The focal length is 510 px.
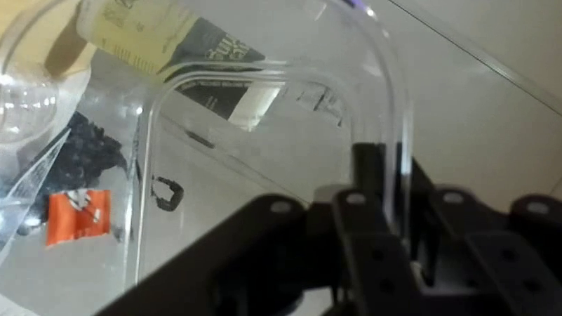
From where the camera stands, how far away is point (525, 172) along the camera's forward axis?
95.43 inches

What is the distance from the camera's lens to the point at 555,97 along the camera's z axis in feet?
7.56

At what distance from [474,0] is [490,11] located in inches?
3.39

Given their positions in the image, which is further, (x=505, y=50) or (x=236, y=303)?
(x=505, y=50)

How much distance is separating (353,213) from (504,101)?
96.03 inches

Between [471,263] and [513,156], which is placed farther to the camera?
[513,156]

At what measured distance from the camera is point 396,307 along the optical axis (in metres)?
0.08

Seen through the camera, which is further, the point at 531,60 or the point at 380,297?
the point at 531,60

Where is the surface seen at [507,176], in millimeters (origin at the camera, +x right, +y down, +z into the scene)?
(1077, 87, 2439)

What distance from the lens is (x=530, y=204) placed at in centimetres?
12.0

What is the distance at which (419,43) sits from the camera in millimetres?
2257

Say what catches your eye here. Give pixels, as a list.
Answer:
- small orange-red packet [79, 216]

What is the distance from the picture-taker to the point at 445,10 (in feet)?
7.25

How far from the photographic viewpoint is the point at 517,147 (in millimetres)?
2390

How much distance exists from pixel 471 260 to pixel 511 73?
2436 millimetres

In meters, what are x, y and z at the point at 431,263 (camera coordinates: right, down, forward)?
(0.037, 0.026, 0.127)

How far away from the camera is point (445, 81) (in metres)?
2.31
